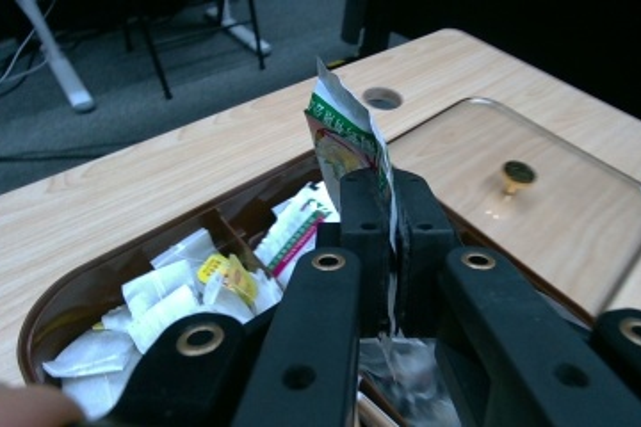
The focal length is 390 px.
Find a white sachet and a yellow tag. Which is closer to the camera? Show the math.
White sachet: at (97, 354), depth ≈ 21.2 cm
Yellow tag: at (218, 262), depth ≈ 27.0 cm
Comparison: 21.2 < 27.0
Closer: white sachet
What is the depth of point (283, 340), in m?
0.058
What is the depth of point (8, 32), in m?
1.671
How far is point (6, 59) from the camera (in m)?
1.605
